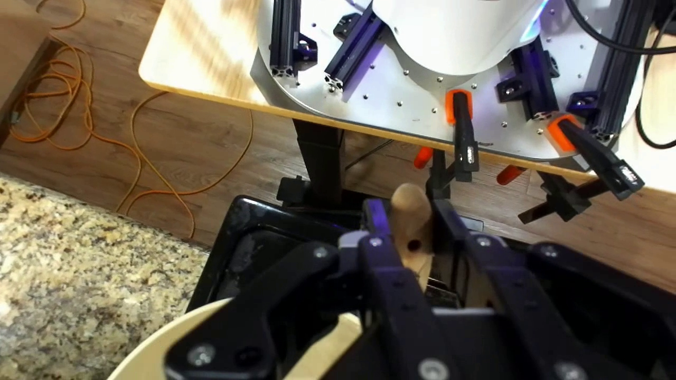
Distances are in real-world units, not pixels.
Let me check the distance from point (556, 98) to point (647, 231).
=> 121 centimetres.
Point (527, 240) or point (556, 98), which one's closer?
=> Point (556, 98).
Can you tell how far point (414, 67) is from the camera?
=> 45 centimetres.
